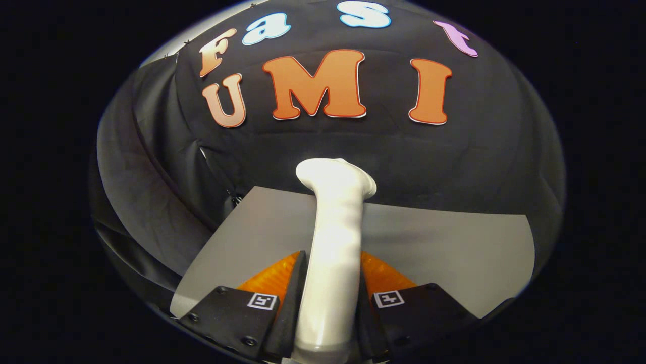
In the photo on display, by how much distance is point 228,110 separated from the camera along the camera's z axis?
2.234ft

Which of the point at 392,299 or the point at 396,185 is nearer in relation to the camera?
the point at 392,299

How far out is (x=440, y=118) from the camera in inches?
19.82

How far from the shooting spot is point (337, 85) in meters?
0.513

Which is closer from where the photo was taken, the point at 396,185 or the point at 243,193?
the point at 396,185

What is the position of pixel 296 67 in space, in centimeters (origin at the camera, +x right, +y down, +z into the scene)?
(-12.2, -54.7, 47.4)

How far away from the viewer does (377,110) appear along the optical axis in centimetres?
56.1

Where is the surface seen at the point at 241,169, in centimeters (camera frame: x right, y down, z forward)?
(-57.6, -14.6, 100.1)

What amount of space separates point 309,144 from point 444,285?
744 mm

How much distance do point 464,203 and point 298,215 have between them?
39.23 inches

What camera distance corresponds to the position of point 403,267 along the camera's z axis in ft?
0.464

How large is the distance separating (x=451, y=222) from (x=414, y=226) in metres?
0.062

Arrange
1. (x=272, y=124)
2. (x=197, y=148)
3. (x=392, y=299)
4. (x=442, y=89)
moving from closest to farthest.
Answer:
1. (x=392, y=299)
2. (x=442, y=89)
3. (x=272, y=124)
4. (x=197, y=148)

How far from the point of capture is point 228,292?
0.061 m

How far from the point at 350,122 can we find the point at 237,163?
77.9 cm

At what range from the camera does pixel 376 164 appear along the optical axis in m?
0.726

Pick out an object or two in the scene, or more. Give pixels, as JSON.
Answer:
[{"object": "white garment steamer", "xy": [333, 242]}]

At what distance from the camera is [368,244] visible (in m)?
0.172
